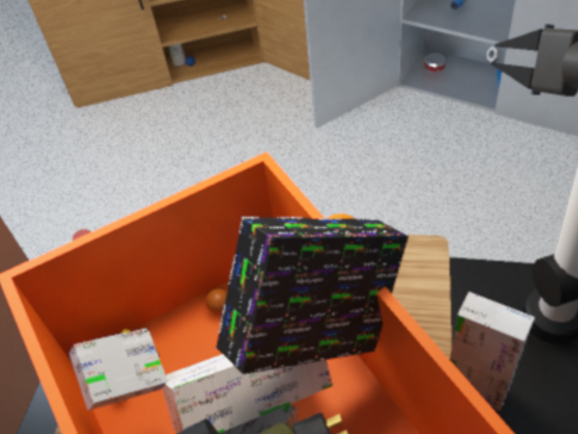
- Compute the depth of the spot at (514,122) in camera coordinates. In cm, please.
- 241.5 cm
- What's the range from the camera to the box located at (118,368) (cm)?
- 78.9 cm
- which one is more distant the spot at (167,300) or the spot at (410,322)
- the spot at (167,300)
- For the spot at (337,395) and the spot at (53,235), which is farther from the camera?
- the spot at (53,235)
